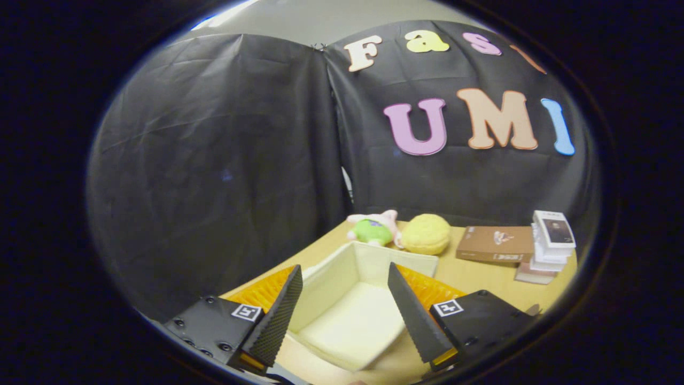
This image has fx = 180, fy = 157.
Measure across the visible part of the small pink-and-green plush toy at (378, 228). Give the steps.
Physical span ≈ 15.9 cm
Edges: (353, 228), (397, 228)
Span in pixels = 397 − 353 = 44 px
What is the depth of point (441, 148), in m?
0.698
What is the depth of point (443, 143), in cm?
68.3
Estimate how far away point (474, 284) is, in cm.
31.2
